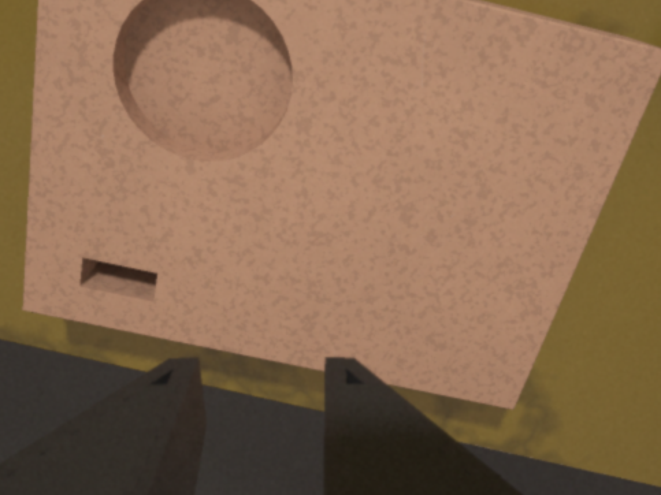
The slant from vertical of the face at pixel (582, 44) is 90 deg.
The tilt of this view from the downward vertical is 27 deg.
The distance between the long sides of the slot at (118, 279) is 10 mm.
